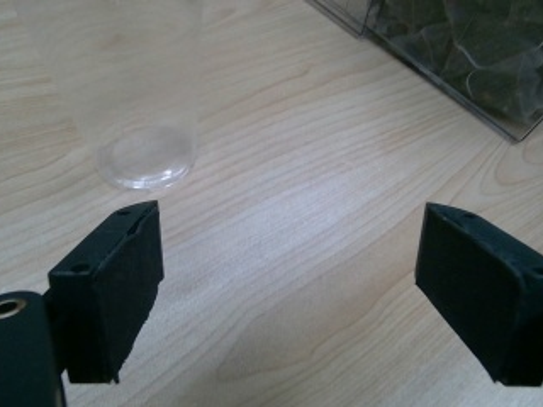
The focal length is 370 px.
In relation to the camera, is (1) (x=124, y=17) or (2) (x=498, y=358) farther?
(1) (x=124, y=17)

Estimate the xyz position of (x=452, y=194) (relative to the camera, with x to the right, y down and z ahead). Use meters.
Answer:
(0.093, -0.005, 0.193)

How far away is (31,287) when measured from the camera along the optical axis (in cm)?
13.6

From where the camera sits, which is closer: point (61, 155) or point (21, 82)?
point (61, 155)

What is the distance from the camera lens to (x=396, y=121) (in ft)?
0.737

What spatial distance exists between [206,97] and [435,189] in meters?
0.137

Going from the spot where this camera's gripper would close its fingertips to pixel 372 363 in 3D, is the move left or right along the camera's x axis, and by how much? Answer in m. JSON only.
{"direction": "right", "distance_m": 0.033}

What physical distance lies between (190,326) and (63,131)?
0.412 feet

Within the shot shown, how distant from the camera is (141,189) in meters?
0.171

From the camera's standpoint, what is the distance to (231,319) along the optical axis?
139 mm

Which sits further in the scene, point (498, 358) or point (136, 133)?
point (136, 133)

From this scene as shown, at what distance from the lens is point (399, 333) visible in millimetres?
145

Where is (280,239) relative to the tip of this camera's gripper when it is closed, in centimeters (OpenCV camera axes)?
(0.0, 0.9, 5.0)

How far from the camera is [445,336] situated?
146 mm

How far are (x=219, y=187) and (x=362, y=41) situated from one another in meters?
0.178

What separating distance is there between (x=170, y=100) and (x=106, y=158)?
0.040 m

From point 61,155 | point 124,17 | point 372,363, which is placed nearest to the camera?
point 124,17

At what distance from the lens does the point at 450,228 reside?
86 mm

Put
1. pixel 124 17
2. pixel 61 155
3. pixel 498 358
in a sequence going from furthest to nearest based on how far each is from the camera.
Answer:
pixel 61 155 > pixel 124 17 > pixel 498 358

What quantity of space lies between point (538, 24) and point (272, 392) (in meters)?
0.216

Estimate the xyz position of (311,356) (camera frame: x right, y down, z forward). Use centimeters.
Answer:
(1.4, 5.6, 13.5)

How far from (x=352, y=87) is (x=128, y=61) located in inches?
6.28

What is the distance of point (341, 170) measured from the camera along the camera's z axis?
19.4 centimetres

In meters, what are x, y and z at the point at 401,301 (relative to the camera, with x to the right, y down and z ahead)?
(0.053, 0.040, 0.153)

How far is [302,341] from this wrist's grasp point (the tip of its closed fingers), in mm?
51

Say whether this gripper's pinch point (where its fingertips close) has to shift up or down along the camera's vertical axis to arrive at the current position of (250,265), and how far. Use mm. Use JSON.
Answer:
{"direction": "down", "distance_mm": 18}

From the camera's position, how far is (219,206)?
17.0 centimetres
